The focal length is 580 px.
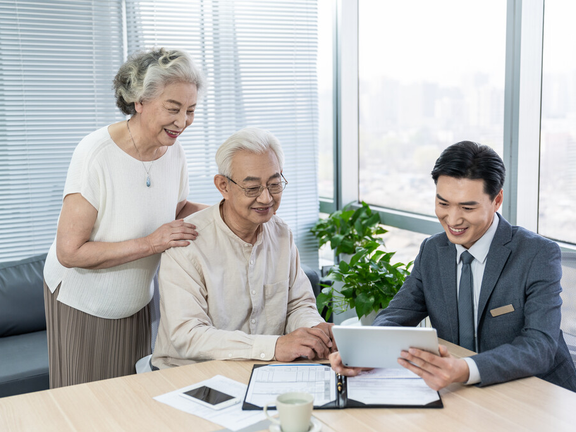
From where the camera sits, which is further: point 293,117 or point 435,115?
point 293,117

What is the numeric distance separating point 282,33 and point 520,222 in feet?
6.68

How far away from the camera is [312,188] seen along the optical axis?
4111 mm

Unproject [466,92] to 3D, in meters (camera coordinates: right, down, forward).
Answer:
(0.94, -0.65, 3.04)

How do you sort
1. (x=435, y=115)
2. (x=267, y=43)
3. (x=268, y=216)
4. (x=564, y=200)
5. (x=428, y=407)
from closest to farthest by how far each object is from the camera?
(x=428, y=407) → (x=268, y=216) → (x=564, y=200) → (x=435, y=115) → (x=267, y=43)

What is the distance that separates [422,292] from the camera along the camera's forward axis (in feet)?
6.61

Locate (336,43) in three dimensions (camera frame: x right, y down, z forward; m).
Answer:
(0.34, -1.21, 4.07)

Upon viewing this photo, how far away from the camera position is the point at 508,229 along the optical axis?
181cm

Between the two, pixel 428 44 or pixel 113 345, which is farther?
pixel 428 44

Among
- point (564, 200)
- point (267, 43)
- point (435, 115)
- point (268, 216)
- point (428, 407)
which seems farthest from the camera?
point (267, 43)

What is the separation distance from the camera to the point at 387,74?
365cm

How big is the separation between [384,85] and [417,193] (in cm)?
75

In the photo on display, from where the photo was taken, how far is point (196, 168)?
12.2 feet

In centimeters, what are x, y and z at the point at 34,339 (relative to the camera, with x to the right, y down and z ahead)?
(-137, 67, 316)

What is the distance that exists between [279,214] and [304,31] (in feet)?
4.10

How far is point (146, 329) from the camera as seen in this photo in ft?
7.98

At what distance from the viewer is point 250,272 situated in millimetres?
2043

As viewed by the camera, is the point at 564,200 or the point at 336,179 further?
the point at 336,179

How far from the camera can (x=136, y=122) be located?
220 cm

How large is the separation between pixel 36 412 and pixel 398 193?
260 centimetres

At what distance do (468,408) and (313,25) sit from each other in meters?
3.10

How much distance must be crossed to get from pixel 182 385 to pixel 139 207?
0.82 metres

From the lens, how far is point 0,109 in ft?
10.7
